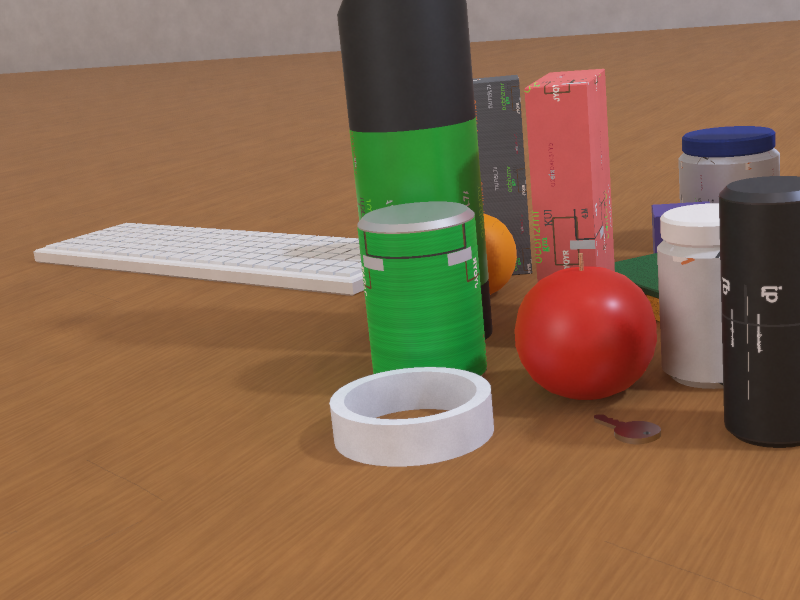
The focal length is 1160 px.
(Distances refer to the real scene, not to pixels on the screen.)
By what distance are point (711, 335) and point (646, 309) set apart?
0.042 m

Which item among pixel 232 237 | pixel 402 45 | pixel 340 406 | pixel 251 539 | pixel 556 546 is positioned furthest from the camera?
pixel 232 237

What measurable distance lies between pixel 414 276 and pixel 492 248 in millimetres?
206

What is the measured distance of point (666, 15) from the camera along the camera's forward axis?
3906 mm

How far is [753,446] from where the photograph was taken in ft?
1.986

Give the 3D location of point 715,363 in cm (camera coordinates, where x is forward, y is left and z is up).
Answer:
(67.9, -18.4, -3.7)

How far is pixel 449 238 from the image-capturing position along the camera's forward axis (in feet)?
2.298

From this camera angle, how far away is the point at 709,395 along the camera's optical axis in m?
0.680

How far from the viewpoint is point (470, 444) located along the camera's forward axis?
63.3 centimetres

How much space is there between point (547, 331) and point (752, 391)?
0.395 ft

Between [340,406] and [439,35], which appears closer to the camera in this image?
[340,406]

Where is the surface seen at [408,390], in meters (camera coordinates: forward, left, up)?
(0.701, -0.005, -0.055)

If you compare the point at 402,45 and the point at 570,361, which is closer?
the point at 570,361

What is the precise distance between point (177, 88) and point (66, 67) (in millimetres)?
2044

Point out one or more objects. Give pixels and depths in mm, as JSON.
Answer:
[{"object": "can", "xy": [423, 287], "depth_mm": 703}, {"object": "key", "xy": [631, 430], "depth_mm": 633}]

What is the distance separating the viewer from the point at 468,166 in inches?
30.99

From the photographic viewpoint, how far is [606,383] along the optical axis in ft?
2.175

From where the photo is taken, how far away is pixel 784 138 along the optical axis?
5.026 ft
